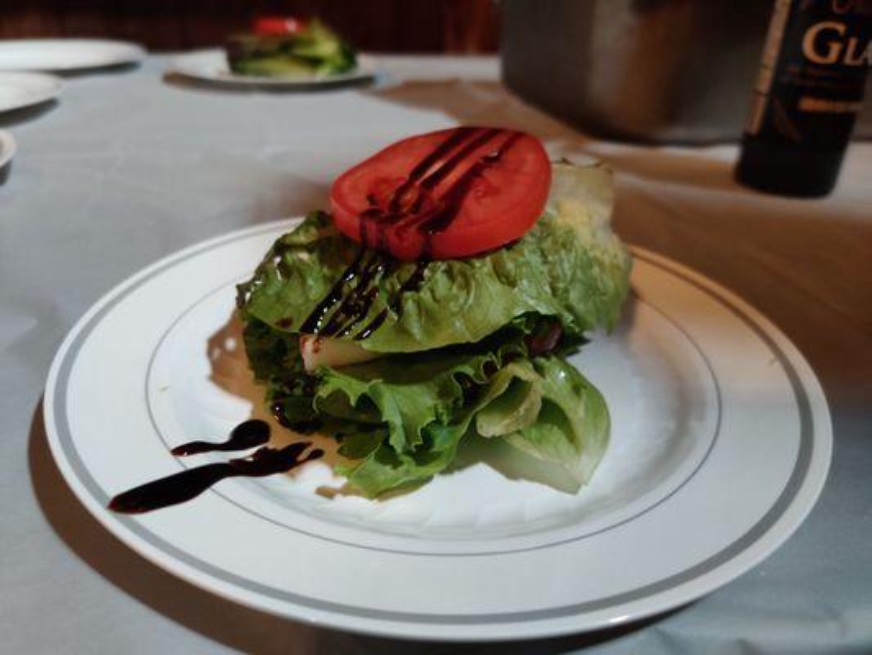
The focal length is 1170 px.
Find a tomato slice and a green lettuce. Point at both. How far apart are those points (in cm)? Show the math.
Tomato slice: pixel (444, 194), depth ~ 37.4 cm
Green lettuce: pixel (460, 285), depth ~ 36.7 cm
Offset in the image plane ~ 3.0 cm
Depth offset = 37.4 - 36.7 = 0.7 cm
Distance = sqrt(offset in the image plane**2 + depth offset**2) = sqrt(3.0**2 + 0.7**2) = 3.1 cm
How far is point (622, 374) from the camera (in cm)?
40.1
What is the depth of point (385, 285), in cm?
36.8
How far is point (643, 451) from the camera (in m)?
0.36
